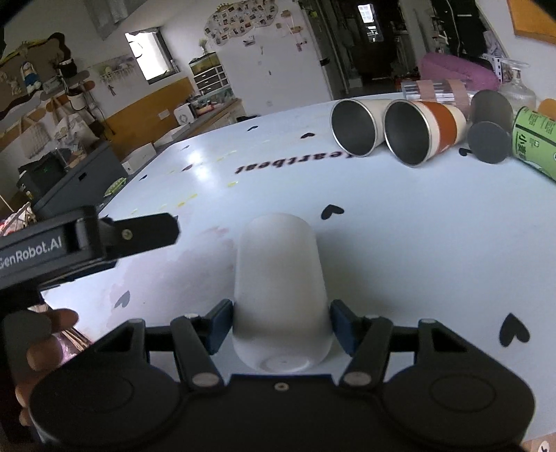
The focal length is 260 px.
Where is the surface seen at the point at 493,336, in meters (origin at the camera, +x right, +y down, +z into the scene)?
(0.137, 0.062, 0.118)

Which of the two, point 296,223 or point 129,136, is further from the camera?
point 129,136

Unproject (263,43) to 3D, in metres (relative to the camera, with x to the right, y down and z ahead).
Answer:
(-0.222, -2.118, 2.177)

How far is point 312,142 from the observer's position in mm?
418

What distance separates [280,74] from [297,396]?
3.01 metres

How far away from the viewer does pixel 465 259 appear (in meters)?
0.17

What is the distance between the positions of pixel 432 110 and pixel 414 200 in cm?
11.2

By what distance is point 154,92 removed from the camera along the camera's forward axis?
2.22 meters

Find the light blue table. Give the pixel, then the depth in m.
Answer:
(400, 243), 0.204 m

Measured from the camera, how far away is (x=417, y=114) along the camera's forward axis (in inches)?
9.02

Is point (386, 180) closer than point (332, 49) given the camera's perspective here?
Yes

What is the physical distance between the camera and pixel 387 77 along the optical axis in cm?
333.2

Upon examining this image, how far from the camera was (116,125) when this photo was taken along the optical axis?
73.34 inches

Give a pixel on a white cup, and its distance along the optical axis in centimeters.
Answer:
(280, 289), 12.4 centimeters

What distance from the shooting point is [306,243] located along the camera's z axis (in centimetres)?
14.9

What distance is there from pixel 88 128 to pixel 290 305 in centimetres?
230.2

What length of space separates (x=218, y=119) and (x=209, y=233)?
2.48m

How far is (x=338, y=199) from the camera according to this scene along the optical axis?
0.910 feet

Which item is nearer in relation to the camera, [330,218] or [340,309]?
[340,309]

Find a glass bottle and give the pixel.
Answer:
(518, 87)
